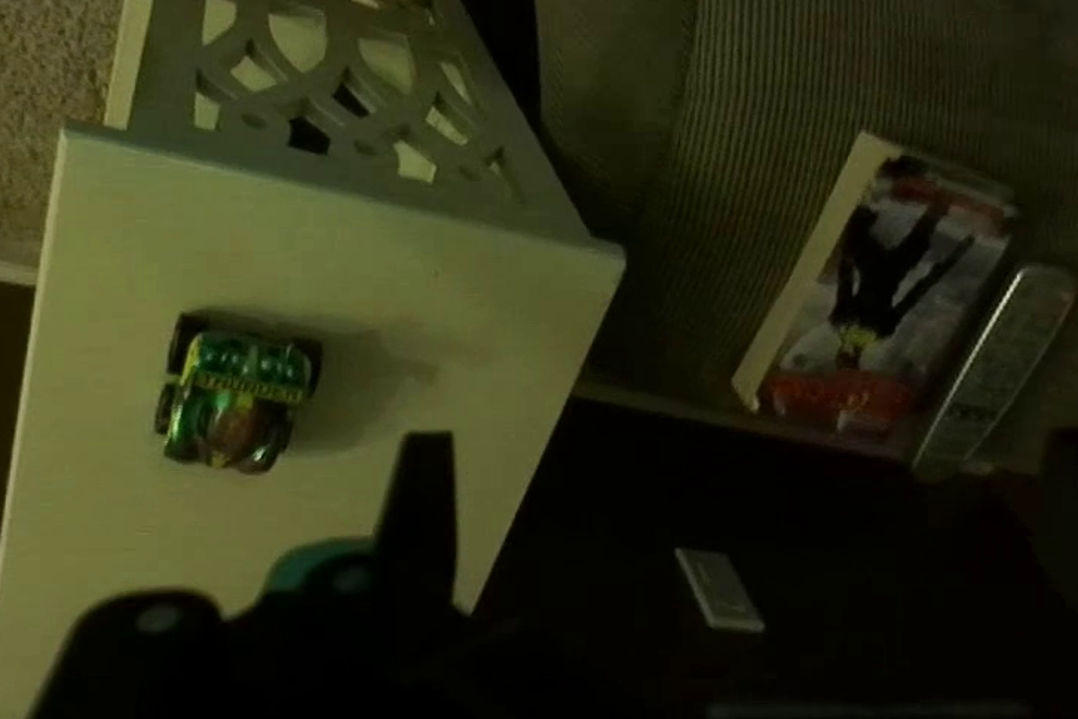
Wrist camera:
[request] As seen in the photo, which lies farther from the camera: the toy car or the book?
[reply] book
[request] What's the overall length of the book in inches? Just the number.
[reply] 6.8
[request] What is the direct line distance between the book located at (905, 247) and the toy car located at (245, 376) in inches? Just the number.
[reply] 14.4
